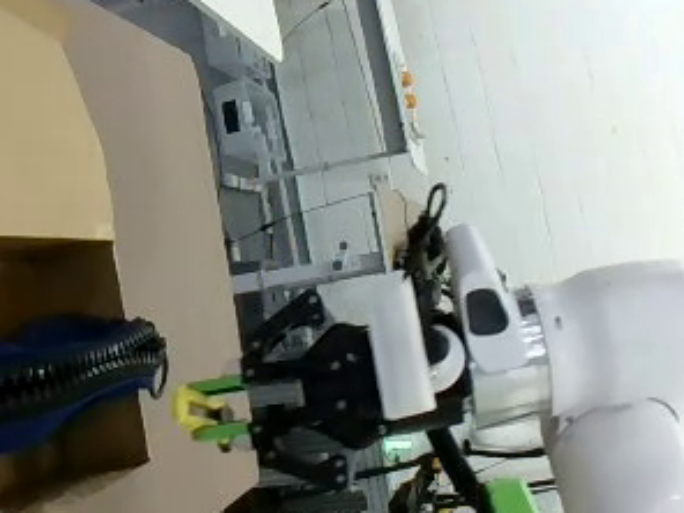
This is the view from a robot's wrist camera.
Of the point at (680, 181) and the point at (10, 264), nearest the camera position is the point at (10, 264).
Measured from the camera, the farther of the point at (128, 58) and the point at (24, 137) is the point at (128, 58).
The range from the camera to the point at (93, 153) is 64.1 cm.
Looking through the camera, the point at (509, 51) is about 415.5 cm away.
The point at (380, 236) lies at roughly 242.4 cm from the camera.
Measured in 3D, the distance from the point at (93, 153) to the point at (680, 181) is 383.9 cm.
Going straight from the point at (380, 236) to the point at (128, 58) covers 156.1 cm.
